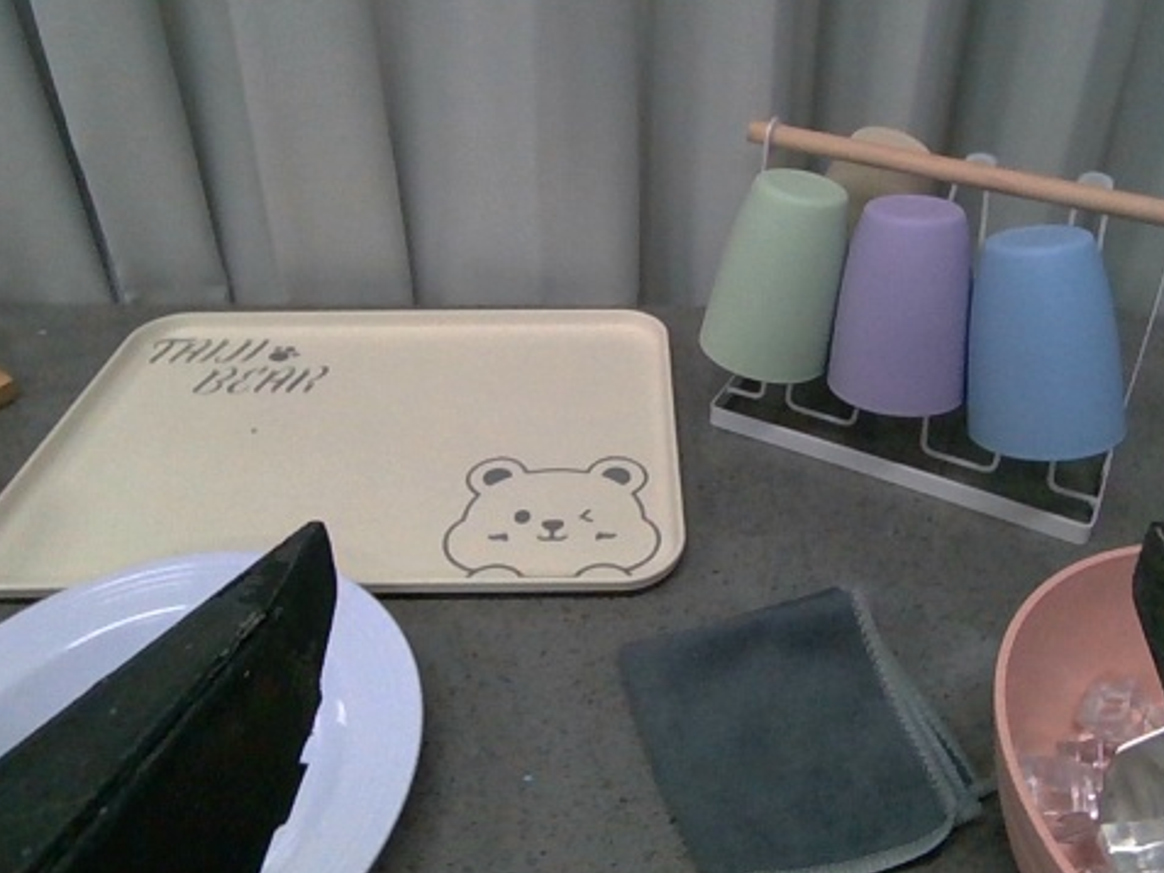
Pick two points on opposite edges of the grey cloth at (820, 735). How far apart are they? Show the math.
Physical size: about 12.0 cm
Edges: (661, 789), (922, 702)
Apparent size = sqrt((922 - 661)^2 + (789 - 702)^2) = 275 px
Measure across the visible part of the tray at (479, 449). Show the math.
Physical size: about 38.9 cm
Edges: (31, 455), (673, 449)
Apparent size = sqrt((673 - 31)^2 + (455 - 449)^2) = 642 px
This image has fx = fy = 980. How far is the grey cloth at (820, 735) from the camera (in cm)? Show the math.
Distance = focal length * physical size / apparent size = 980 * 12.0 / 275 = 42.8 cm
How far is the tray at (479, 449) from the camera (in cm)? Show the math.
Distance = focal length * physical size / apparent size = 980 * 38.9 / 642 = 59.4 cm
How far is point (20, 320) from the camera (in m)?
0.734
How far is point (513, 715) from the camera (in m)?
0.433
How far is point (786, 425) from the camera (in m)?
0.610
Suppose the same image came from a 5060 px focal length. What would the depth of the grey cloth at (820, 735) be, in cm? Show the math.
Distance = focal length * physical size / apparent size = 5060 * 12.0 / 275 = 220.8 cm
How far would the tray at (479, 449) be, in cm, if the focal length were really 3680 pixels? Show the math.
Distance = focal length * physical size / apparent size = 3680 * 38.9 / 642 = 223.0 cm
